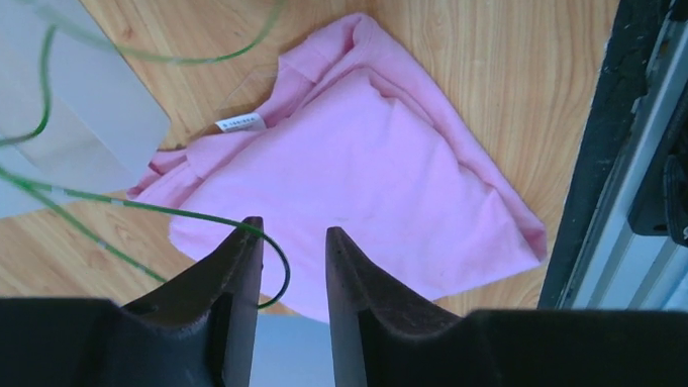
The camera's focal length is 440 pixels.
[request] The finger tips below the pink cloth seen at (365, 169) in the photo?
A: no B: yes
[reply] B: yes
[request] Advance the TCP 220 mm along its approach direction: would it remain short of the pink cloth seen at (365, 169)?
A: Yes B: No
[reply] B: No
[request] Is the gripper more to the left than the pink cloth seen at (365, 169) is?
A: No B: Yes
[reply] B: Yes
